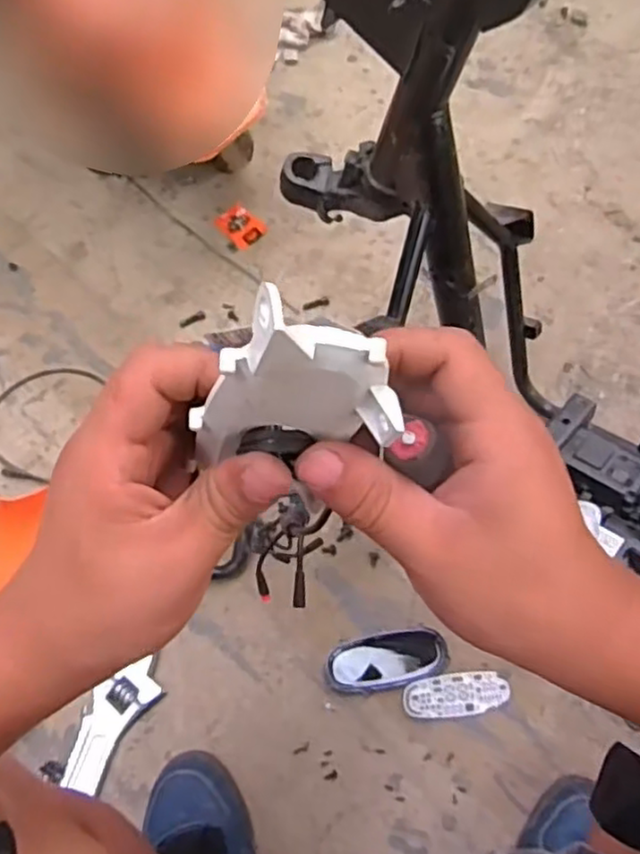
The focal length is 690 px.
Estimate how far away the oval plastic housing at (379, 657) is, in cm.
75.7
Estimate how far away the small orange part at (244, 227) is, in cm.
103.1
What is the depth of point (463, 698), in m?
0.736
